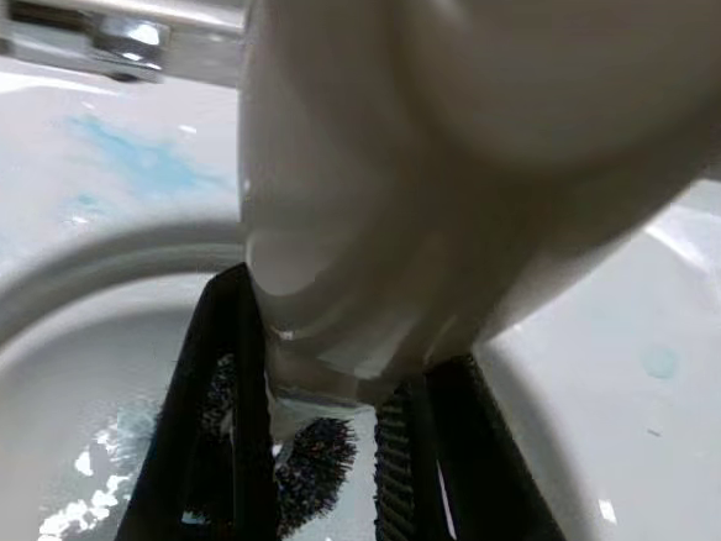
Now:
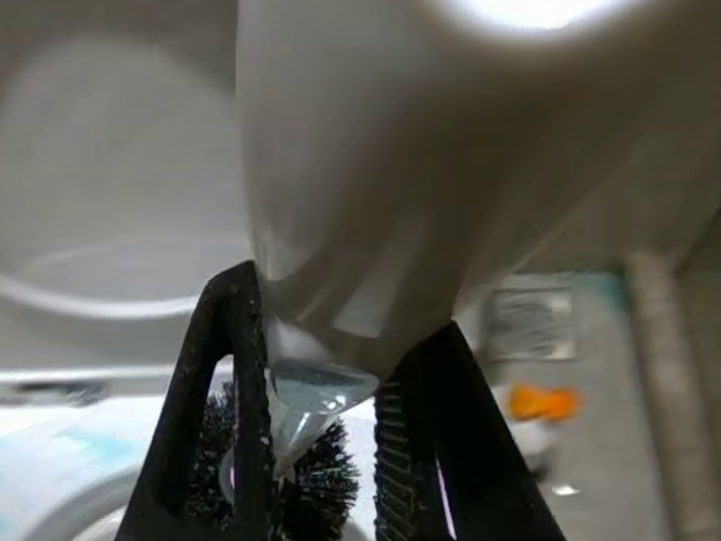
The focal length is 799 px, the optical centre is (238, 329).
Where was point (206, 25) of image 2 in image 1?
out of view
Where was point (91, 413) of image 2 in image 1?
[134, 94]
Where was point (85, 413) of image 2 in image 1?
[122, 93]
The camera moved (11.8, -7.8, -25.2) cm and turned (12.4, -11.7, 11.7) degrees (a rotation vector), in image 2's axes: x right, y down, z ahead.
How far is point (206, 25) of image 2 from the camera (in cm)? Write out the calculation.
In image 1: out of view, so can't triangulate
Estimated depth ~ 33.1 cm
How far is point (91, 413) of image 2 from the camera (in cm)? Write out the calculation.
In image 1: (134, 94)
Lens distortion: small
With the camera's turn undone = (134, 94) rotated by (-12.4, 11.7, -11.7) degrees = (272, 282)
Parallax in x = 272 - 91 = 181 px
Pixels from centre = 272 - 238 = 34 px
Depth = (focal length * move right - pixels from centre * move ahead) / parallax = (799 * 11.8 - 34 * (-25.2)) / 181 = (9428.2 - (-856.8)) / 181 = 10285 / 181 = 56.8 cm
